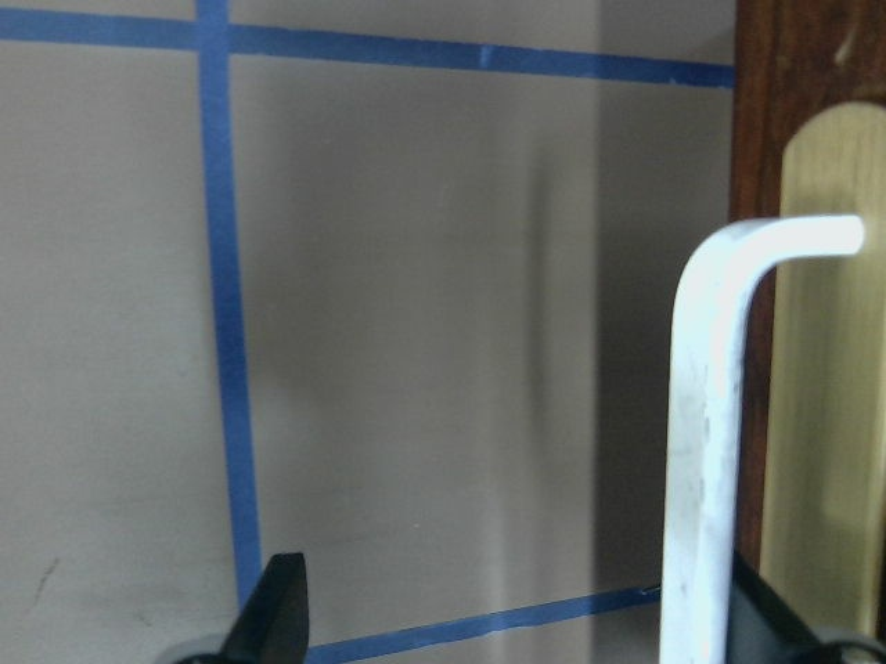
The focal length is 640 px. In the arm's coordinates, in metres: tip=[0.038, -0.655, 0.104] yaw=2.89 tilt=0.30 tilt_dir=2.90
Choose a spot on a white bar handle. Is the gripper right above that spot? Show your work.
White bar handle: pixel (724, 270)
Spot straight below the gripper: (400, 448)
Gap right in the image ≈ 0.039 m
Gap up in the image ≈ 0.072 m
Image right, in the arm's axes = (cos(yaw), sin(yaw)) = (cos(2.89), sin(2.89)) = (-0.969, 0.249)
Image up, in the arm's axes = (-sin(yaw), cos(yaw)) = (-0.249, -0.969)
Move = gap right * image right + gap up * image up = 0.039 * (-0.969, 0.249) + 0.072 * (-0.249, -0.969) = (-0.056, -0.060) m
Target = tip + move = (0.038, -0.655) + (-0.056, -0.060) = (-0.018, -0.715) m
Length of the move = sqrt((-0.056)^2 + (-0.060)^2) = 0.082 m
Lined up (within 0.02 m)? 0.082 >= 0.02, so no
